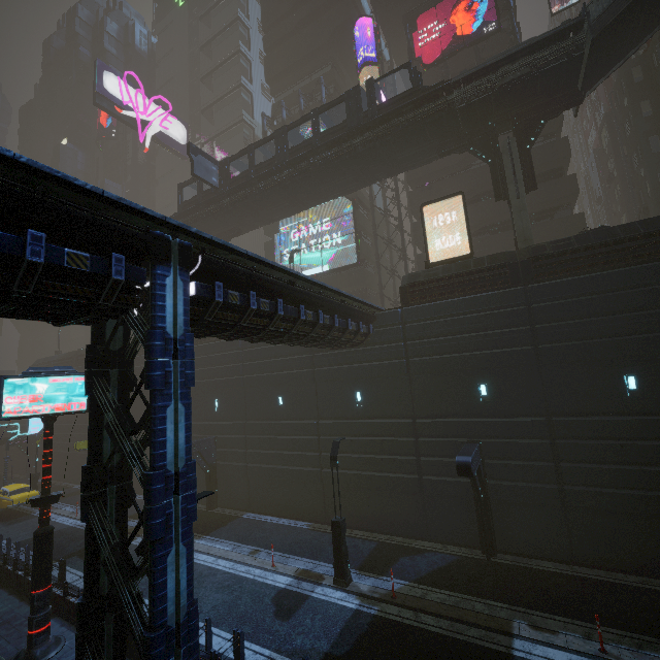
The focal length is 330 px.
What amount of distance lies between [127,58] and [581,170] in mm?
85789

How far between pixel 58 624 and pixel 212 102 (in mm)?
62712

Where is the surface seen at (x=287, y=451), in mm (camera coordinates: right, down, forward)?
(-2762, 7820, 21297)

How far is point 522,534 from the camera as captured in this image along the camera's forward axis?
14.7 meters

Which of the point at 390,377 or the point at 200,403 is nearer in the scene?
the point at 390,377

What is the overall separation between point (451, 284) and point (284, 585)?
1607 cm

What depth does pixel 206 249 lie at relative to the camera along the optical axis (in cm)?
904

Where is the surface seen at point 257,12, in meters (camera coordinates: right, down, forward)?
(-12.39, -54.02, 56.22)

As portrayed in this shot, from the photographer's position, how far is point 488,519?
49.0 ft

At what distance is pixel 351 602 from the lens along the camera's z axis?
12422 mm

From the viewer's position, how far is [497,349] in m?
15.9

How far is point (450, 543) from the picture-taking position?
1608cm

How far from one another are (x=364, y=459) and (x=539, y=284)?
12520 millimetres

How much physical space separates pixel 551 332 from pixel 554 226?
13868 mm

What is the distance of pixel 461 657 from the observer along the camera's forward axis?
9.67 m

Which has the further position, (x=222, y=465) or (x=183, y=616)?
(x=222, y=465)

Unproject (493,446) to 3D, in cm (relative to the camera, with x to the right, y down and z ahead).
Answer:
(761, 540, 1537)

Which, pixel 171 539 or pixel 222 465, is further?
pixel 222 465

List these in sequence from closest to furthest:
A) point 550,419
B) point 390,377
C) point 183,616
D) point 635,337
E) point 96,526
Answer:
point 183,616
point 96,526
point 635,337
point 550,419
point 390,377

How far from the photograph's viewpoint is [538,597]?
11.9 m

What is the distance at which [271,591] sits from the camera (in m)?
13.5

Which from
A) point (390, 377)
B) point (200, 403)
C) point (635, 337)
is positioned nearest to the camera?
point (635, 337)

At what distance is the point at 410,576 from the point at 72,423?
38.1 m
